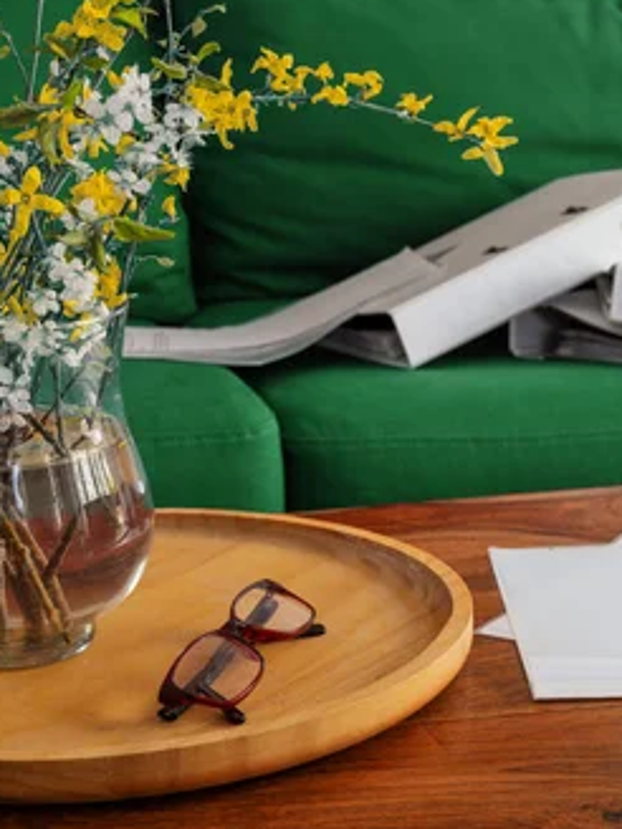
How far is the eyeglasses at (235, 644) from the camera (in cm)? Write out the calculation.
Edge pixels: (289, 589), (168, 722)
True size: about 9.0 cm
Size in the image = sqrt((289 - 168)^2 + (722 - 589)^2) = 180 px
Focal length: about 1800 px
Depth = focal length * true size / size in the image = 1800 * 9.0 / 180 = 90.0 cm
